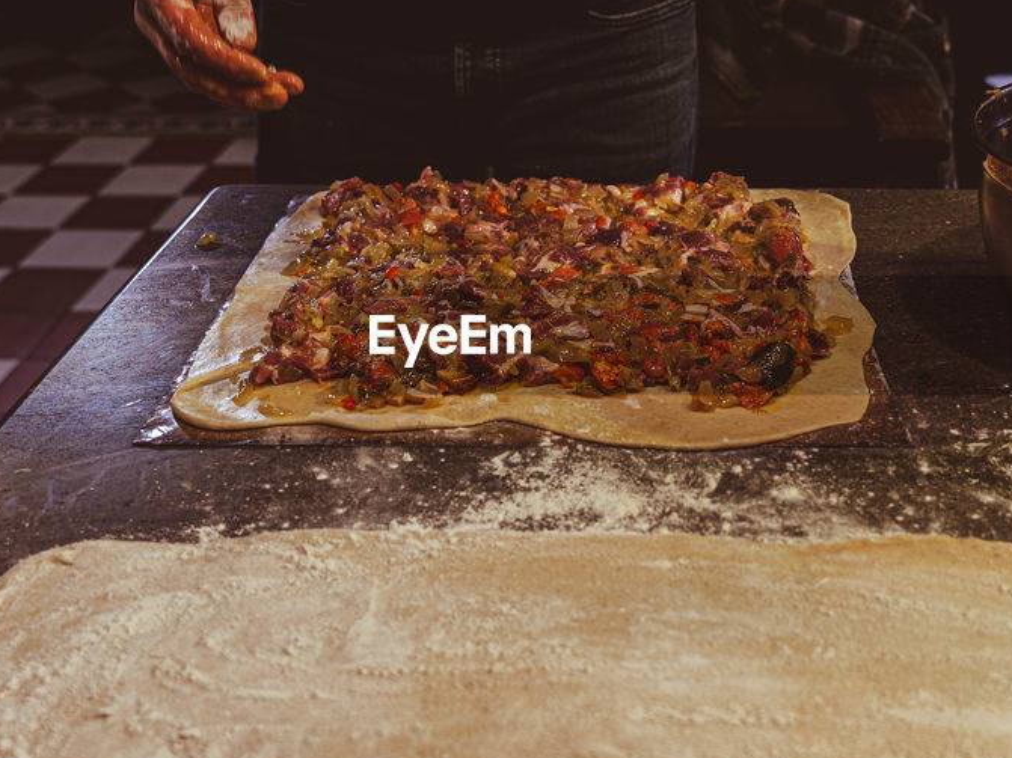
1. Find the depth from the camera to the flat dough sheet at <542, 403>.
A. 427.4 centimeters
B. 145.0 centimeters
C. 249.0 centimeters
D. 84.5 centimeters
D
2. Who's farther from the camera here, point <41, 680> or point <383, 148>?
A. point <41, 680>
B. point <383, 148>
B
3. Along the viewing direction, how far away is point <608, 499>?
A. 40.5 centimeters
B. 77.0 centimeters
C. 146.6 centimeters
B
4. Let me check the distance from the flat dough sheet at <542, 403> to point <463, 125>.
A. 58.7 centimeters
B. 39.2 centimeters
B
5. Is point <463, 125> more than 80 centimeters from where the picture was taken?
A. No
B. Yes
B
